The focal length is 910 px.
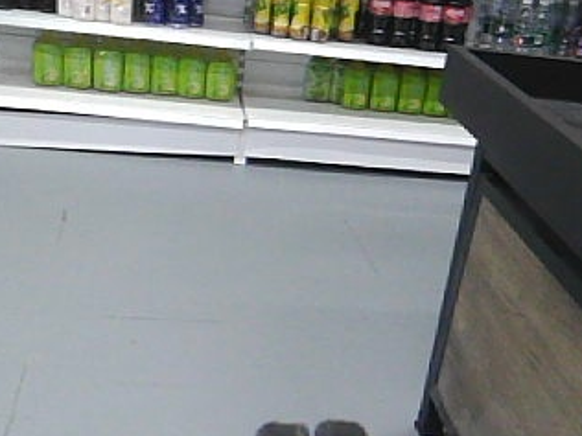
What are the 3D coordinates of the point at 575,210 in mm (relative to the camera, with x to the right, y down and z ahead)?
(334, -8, 1066)

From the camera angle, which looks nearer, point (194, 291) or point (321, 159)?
point (194, 291)

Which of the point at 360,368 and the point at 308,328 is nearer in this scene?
the point at 360,368

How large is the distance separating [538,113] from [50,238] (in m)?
1.603

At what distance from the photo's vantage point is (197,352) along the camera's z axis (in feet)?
6.512

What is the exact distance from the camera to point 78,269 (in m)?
2.300

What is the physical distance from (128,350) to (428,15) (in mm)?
1888

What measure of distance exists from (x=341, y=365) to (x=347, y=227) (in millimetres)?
853

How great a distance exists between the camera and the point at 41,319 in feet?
6.706

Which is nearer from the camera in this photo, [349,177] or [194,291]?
[194,291]

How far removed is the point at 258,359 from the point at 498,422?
70.1 centimetres

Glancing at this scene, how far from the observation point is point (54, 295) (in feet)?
7.091

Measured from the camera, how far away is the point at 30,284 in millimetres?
2198

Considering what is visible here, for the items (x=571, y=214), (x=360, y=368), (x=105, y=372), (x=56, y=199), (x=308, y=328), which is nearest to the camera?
(x=571, y=214)

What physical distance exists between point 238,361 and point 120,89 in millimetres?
1625

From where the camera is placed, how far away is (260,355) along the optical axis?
6.587 ft

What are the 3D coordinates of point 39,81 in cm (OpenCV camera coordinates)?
(-88.5, -47.8, 327.2)

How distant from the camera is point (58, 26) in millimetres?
3084

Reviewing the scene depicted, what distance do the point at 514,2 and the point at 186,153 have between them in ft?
4.341

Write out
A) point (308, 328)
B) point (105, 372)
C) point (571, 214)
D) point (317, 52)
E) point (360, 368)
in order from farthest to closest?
point (317, 52) > point (308, 328) > point (360, 368) > point (105, 372) > point (571, 214)

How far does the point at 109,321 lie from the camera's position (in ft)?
6.820

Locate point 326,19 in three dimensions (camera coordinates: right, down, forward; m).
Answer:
(0.127, -0.699, 3.247)

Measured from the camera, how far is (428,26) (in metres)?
3.327
